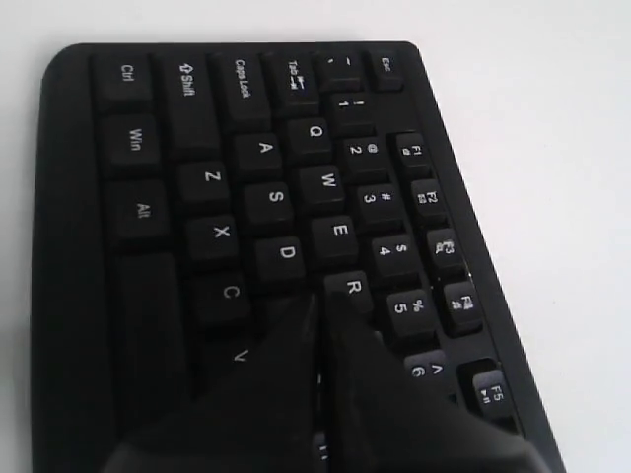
Of the two, the point at (530, 120) and the point at (178, 221), which one is farther back?
Answer:
point at (530, 120)
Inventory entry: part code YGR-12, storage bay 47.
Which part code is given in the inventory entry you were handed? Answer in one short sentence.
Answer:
The part code is YGR-12.
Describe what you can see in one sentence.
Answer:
A black computer keyboard with white lettering lies on a plain white surface, with a dark, blurry shape covering part of it at the bottom of the view.
distance from camera to the point at (29, 307)? Give it in m.
Answer:
0.145
Tell me: the point at (553, 382) or the keyboard @ (196, 177), which is nearer the camera?
Answer:
keyboard @ (196, 177)
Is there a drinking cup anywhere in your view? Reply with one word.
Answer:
No
